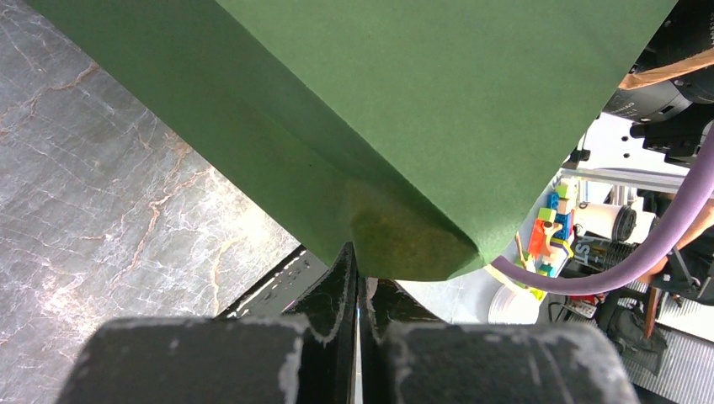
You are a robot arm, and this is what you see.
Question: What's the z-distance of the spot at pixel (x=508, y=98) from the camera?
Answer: 10.9 cm

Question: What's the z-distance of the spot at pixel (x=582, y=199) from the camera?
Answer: 89.1 cm

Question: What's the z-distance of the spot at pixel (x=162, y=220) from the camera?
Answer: 26.8 cm

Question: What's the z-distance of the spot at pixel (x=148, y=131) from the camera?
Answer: 25.0 cm

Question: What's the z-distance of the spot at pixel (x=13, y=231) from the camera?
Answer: 21.3 cm

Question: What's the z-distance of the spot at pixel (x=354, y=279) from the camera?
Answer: 10.5 cm

